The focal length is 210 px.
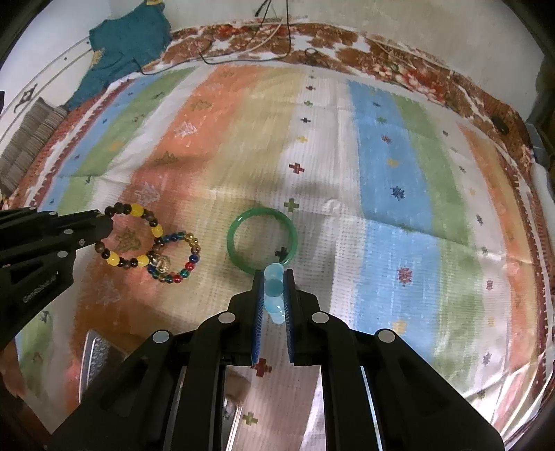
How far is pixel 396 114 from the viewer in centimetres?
34.8

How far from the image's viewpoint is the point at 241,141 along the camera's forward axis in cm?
28.7

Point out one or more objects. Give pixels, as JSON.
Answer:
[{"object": "multicolor glass-bead bracelet", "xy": [180, 257]}]

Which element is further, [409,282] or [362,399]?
[409,282]

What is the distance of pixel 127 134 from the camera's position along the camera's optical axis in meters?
0.304

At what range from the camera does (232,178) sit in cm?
25.5

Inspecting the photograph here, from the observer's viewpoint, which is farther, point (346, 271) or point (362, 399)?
point (346, 271)

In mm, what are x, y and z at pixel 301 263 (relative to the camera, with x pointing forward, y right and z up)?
(211, 25, -36)

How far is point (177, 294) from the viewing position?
0.195 metres

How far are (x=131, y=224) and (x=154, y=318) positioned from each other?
0.401 feet

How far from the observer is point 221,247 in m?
0.219

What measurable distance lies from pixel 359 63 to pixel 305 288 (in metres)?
0.623

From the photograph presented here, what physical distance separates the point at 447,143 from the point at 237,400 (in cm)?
56.2

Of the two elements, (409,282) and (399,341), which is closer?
(399,341)

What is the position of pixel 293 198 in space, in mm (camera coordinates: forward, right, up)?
(240, 19, 32)

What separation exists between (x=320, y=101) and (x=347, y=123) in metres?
0.074

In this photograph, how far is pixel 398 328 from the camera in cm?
18.1

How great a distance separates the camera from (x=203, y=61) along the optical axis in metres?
0.435
